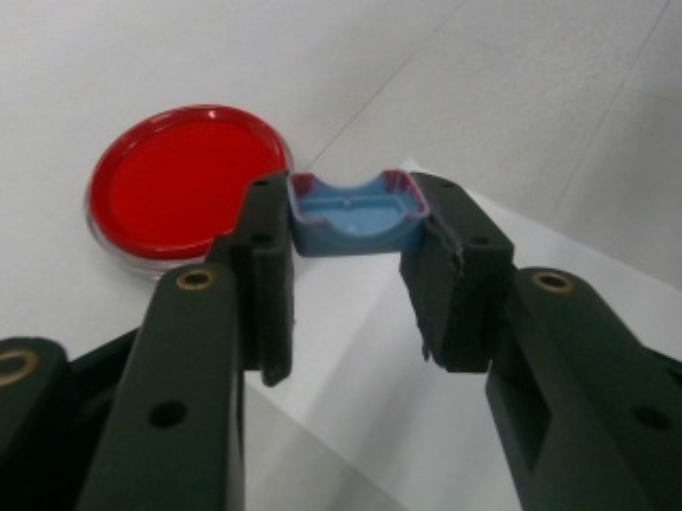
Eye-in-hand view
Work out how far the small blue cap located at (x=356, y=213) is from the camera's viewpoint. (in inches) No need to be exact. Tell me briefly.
The camera sees the small blue cap located at (x=356, y=213) at a depth of 3 inches.
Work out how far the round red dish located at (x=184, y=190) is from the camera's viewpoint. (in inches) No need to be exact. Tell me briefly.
The camera sees the round red dish located at (x=184, y=190) at a depth of 7 inches.
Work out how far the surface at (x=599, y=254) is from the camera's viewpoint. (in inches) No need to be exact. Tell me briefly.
The camera sees the surface at (x=599, y=254) at a depth of 7 inches.
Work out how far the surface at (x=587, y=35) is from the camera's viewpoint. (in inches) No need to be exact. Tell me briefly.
The camera sees the surface at (x=587, y=35) at a depth of 9 inches.
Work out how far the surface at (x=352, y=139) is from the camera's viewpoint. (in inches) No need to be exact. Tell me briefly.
The camera sees the surface at (x=352, y=139) at a depth of 8 inches.
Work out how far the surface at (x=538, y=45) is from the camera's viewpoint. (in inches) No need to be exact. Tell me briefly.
The camera sees the surface at (x=538, y=45) at a depth of 9 inches.
